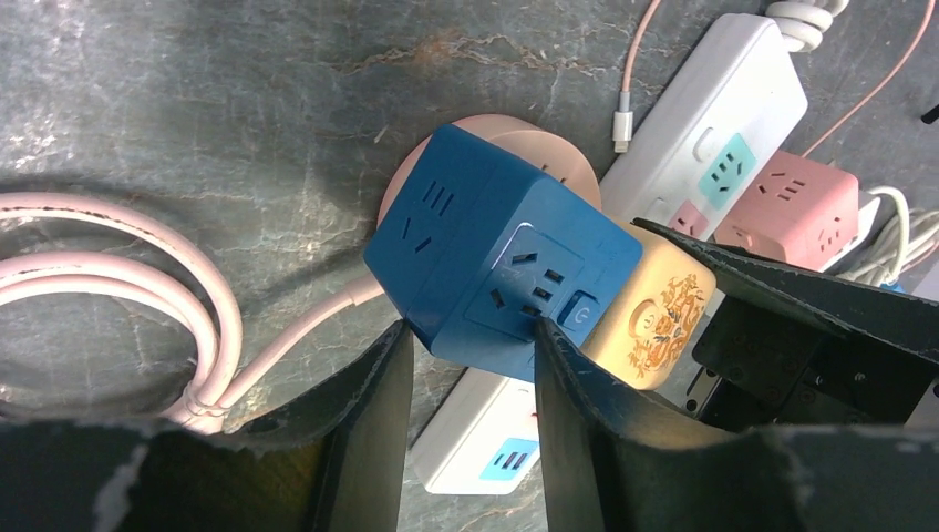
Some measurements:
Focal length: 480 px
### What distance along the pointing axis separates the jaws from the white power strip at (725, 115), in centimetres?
12.7 cm

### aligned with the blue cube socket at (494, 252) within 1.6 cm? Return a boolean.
false

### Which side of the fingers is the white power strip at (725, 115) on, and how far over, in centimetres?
12.6 cm to the right

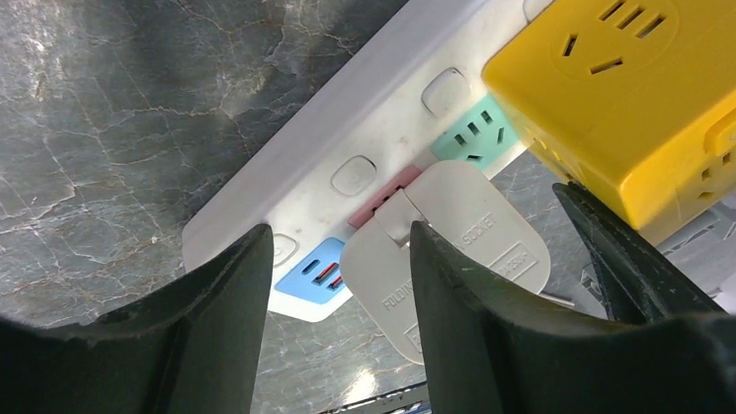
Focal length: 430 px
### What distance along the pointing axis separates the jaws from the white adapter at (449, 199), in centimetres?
1.0 cm

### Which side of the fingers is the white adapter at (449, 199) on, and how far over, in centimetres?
3.9 cm to the right

